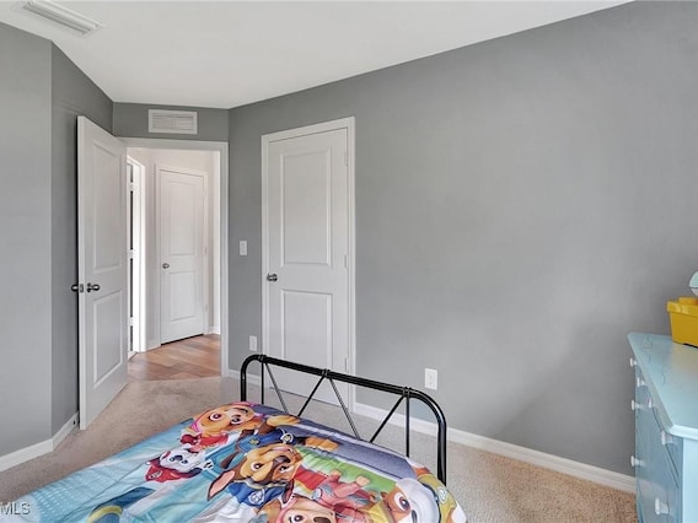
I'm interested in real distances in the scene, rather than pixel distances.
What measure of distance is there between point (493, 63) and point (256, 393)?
2912 mm

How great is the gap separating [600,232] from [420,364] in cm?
129

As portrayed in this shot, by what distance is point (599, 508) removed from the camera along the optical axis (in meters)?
1.93

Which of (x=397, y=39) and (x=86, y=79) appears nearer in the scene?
(x=397, y=39)

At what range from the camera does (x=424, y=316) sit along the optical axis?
2661mm

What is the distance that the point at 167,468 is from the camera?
3.89ft

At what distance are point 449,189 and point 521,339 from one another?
98cm

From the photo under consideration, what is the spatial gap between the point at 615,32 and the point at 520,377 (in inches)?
73.3

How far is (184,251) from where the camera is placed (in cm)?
506

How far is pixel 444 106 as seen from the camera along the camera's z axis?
257cm

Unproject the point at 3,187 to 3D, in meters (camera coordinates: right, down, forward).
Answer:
(-1.86, -0.40, 2.14)

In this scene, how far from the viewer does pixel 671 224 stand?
1.97 metres

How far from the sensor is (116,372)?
10.5 ft

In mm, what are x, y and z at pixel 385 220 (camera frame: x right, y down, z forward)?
(246, -282, 2799)

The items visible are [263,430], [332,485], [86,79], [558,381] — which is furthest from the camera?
[86,79]

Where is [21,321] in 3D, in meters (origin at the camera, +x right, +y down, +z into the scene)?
(-1.84, 0.33, 2.23)

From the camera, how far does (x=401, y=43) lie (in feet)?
7.98

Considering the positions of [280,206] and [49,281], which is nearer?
[49,281]

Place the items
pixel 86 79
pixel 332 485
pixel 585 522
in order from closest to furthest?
pixel 332 485
pixel 585 522
pixel 86 79

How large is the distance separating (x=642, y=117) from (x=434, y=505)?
2.03 meters

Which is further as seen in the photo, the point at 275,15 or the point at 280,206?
the point at 280,206

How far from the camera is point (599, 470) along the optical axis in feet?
7.03

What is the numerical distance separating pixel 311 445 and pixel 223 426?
350 millimetres
